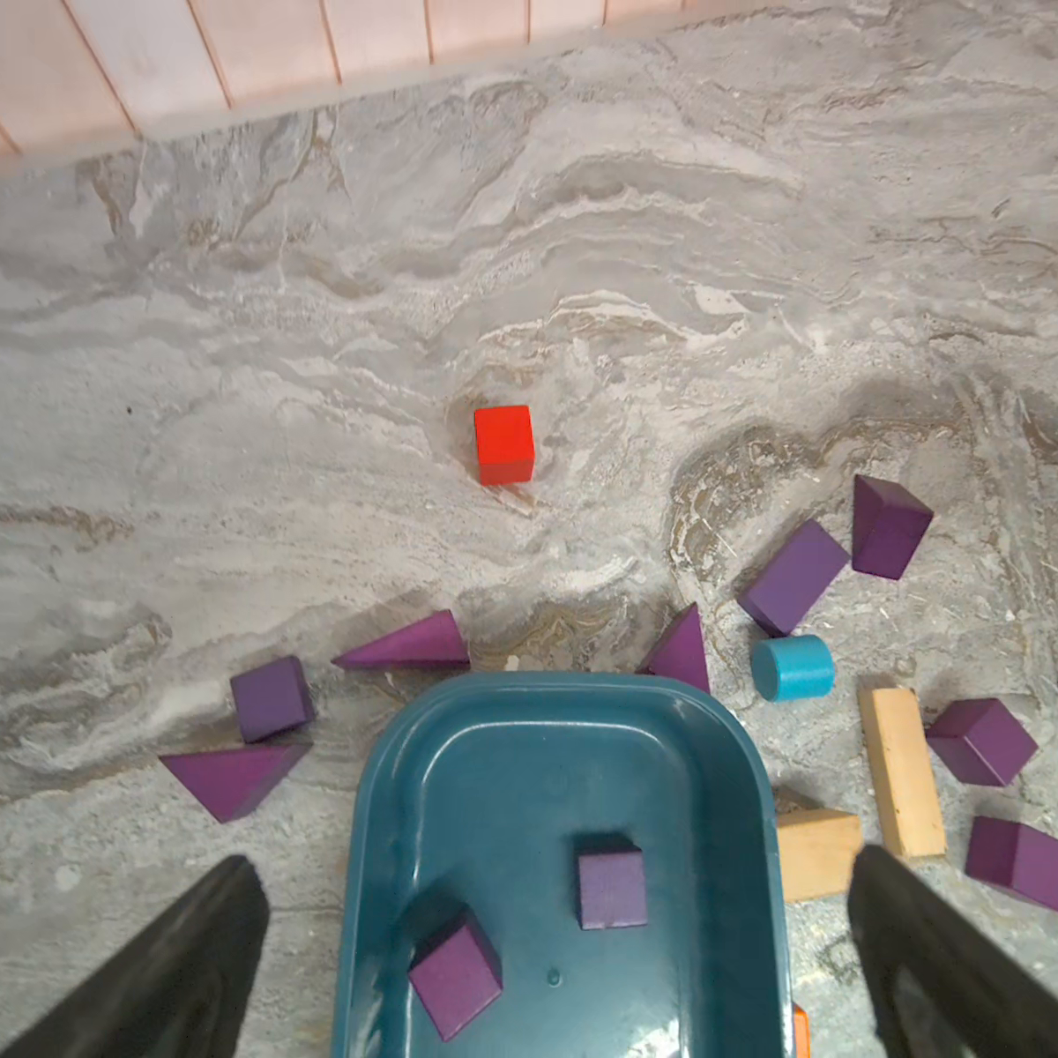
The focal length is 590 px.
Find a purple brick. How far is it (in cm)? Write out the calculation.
Pixel: (979, 740)
Edge pixels: (950, 770), (1012, 715)
Span in pixels = √((1012 - 950)² + (770 - 715)²) = 83 px
Actual span ≈ 3.9 cm
Distance from the camera = focal length · actual span / span in pixels = 590 · 3.9 / 83 = 27.7 cm
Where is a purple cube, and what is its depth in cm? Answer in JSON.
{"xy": [1020, 857], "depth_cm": 27.6}
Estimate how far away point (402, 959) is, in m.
0.255
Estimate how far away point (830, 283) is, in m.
0.386
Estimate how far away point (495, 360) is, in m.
0.347
